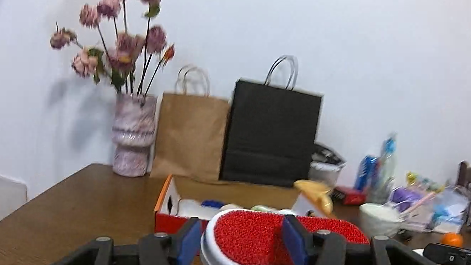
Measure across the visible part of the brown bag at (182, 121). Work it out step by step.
Actual size: about 21.0 cm
Endpoints: (158, 118), (225, 129)
Size in the image = sqrt((225 - 158)^2 + (129 - 118)^2) = 68 px
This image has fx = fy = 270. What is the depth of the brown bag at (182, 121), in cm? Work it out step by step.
Depth = focal length * actual size / size in the image = 270 * 21.0 / 68 = 83.4 cm
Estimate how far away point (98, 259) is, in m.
0.077
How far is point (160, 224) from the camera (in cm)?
39.0
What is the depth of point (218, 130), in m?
0.771
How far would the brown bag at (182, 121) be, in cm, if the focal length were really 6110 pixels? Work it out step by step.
Depth = focal length * actual size / size in the image = 6110 * 21.0 / 68 = 1886.9 cm
